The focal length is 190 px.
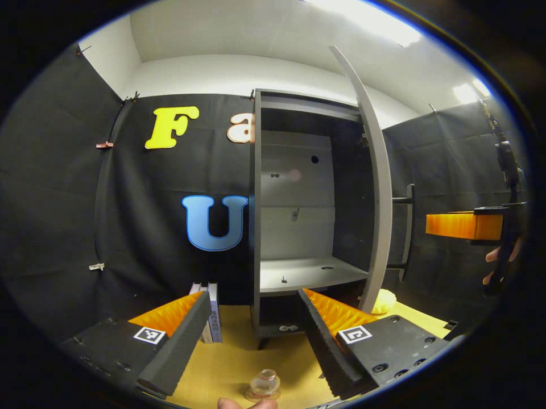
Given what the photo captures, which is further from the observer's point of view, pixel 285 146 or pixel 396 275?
pixel 396 275

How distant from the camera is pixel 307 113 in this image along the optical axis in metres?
0.514

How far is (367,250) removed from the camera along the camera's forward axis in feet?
1.749

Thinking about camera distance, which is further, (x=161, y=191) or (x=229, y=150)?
(x=229, y=150)

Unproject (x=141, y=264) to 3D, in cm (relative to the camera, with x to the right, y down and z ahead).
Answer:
(-67.1, 36.2, 71.7)

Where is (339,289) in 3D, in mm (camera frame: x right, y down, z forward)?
(285, 394, 645)

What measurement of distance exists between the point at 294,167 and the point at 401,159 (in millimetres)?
1043

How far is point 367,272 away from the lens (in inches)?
20.55

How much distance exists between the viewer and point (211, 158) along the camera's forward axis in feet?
2.814

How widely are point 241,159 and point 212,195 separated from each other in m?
0.258

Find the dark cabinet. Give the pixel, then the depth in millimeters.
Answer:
[257,227], 432 millimeters

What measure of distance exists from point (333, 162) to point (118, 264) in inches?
49.15

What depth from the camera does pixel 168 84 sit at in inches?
31.31

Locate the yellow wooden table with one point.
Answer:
[231, 363]

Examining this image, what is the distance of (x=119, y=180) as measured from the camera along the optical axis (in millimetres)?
685

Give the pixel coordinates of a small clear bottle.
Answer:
(265, 382)

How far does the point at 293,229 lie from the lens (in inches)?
29.84

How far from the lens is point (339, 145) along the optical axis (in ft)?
2.385

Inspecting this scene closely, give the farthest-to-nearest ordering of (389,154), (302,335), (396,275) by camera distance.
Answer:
(389,154) → (396,275) → (302,335)

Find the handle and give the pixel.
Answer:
(408, 227)

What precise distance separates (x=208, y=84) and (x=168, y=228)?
102.9 centimetres
